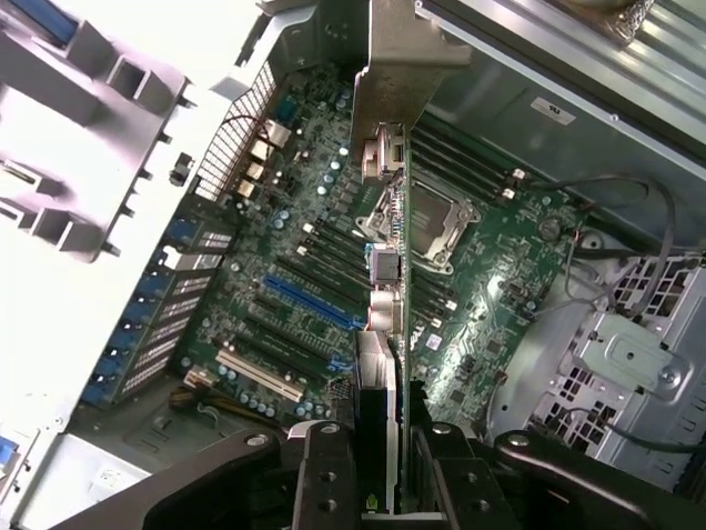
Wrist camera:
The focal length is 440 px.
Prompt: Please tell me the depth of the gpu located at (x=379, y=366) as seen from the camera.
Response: 13.0 centimeters

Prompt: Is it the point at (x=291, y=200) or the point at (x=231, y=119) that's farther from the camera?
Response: The point at (x=291, y=200)

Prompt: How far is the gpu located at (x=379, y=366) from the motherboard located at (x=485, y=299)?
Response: 30.9 centimeters

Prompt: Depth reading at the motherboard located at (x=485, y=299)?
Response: 41.6 centimeters

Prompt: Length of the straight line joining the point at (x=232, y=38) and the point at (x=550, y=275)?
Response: 33.7 centimeters

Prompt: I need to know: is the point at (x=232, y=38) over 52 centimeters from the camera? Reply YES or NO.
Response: NO

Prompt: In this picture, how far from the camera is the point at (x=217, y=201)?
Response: 36.9 centimeters

